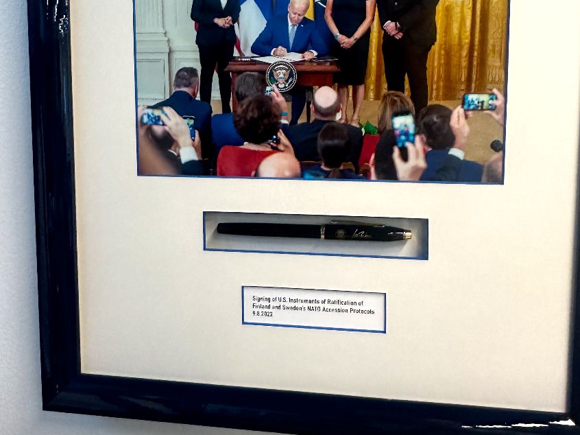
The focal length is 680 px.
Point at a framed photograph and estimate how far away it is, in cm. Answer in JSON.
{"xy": [497, 27], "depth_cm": 45.7}
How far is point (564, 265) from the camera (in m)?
0.467
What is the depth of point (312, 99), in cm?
47.8
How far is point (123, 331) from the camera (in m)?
0.525
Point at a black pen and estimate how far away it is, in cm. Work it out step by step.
Position in the image: (316, 230)
Opposite edges: (216, 228), (409, 233)
Size in pixels = sqrt((409 - 216)^2 + (233 - 228)^2) = 193 px
True size ≈ 13.8 cm
Distance = focal length * true size / size in pixels = 680 * 13.8 / 193 = 48.6 cm
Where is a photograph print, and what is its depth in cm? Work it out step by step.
Position in the image: (324, 49)
Opposite edges: (134, 53), (506, 46)
Size in pixels = sqrt((506 - 134)^2 + (53 - 46)^2) = 372 px
True size ≈ 26.0 cm
Distance = focal length * true size / size in pixels = 680 * 26.0 / 372 = 47.5 cm
